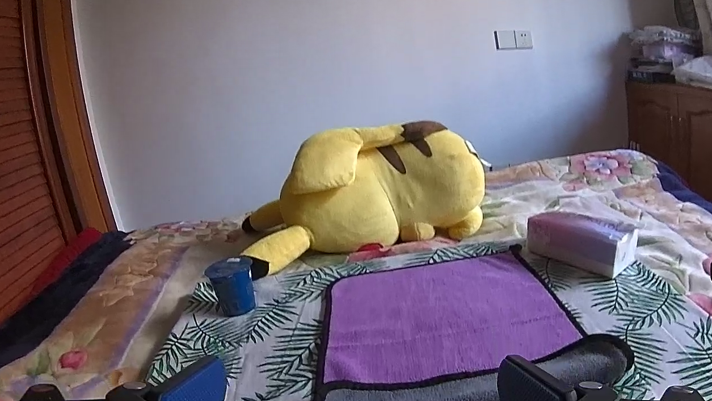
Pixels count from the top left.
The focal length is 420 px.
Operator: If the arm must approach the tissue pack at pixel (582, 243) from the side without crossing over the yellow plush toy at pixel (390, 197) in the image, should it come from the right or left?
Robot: right
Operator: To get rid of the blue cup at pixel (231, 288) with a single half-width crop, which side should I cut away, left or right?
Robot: left
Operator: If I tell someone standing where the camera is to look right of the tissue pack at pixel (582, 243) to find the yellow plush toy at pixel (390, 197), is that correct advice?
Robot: no
